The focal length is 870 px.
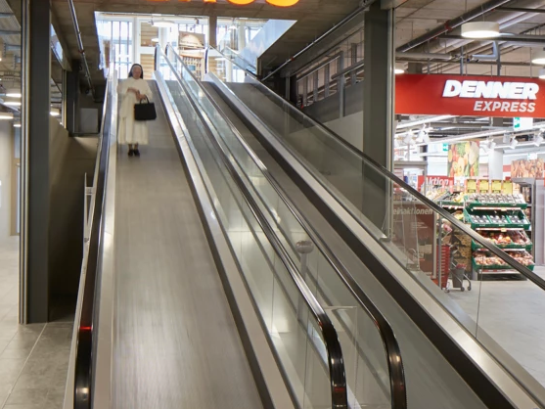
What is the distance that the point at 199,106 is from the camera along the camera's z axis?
17599 millimetres

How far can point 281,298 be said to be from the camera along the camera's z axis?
616 cm

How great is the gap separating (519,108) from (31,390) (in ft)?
33.4

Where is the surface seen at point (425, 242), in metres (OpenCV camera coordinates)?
(1.60, 0.39, 9.03)

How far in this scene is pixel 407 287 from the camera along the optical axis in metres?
7.45

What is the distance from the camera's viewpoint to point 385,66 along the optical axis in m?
12.3

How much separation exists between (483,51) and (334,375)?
1474 centimetres

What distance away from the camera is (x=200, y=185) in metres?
11.6

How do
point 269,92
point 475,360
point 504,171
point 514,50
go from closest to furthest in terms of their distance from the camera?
1. point 475,360
2. point 269,92
3. point 514,50
4. point 504,171

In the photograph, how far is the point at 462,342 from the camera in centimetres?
625

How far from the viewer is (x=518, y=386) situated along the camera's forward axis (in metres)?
5.56

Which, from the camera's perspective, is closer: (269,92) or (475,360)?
(475,360)

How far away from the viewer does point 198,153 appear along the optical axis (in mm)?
13361

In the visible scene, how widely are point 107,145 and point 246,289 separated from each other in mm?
6277

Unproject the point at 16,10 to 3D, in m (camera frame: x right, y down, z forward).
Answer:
(-3.74, -2.85, 13.18)

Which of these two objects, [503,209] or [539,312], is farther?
[503,209]

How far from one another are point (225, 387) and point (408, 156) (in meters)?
28.9

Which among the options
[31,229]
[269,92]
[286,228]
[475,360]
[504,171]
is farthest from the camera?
[504,171]

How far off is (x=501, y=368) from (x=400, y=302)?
164cm

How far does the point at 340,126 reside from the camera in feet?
48.7

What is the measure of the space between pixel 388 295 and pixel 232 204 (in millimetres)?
2560

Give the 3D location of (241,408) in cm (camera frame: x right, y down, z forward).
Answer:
(-19, 131, 565)

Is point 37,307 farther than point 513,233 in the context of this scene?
No
